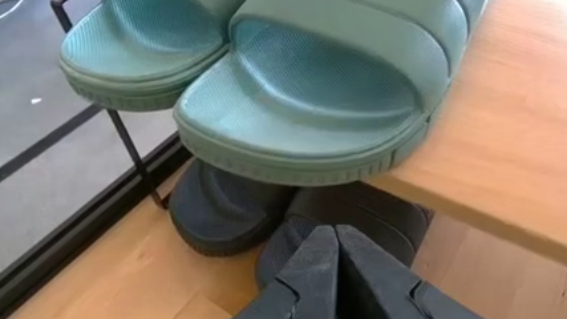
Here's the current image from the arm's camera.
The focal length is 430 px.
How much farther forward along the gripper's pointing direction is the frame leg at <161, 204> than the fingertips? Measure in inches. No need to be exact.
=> 9
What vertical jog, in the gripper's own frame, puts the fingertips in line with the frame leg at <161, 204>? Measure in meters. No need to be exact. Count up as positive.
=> -0.10
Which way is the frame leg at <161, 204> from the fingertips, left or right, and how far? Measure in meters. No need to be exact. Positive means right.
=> -0.12
